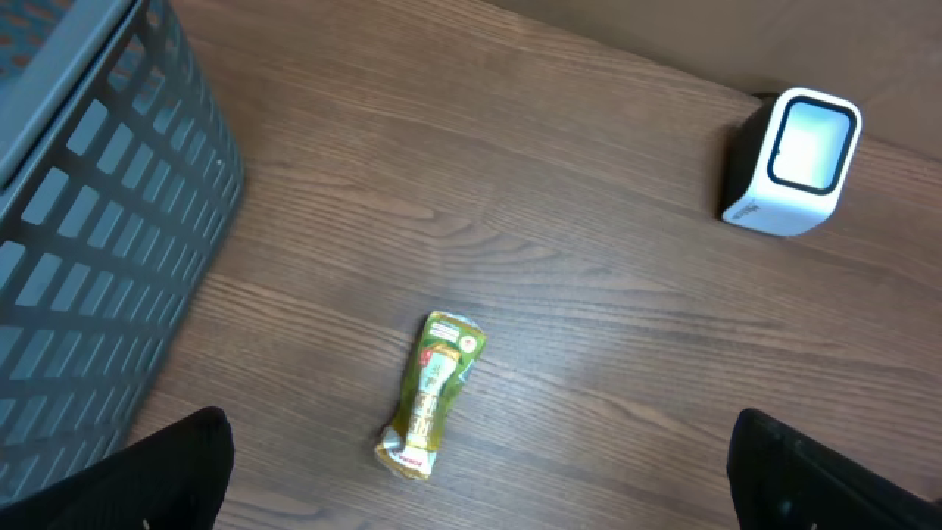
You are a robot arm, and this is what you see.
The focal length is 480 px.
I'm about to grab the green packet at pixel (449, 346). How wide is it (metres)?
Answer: I'd put it at 0.046 metres.
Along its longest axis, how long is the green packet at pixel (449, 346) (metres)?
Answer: Best guess, 0.135 metres.
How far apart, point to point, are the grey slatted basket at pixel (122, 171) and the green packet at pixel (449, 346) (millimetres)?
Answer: approx 251 millimetres
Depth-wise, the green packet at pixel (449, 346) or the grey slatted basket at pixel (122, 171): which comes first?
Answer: I'd say the grey slatted basket.
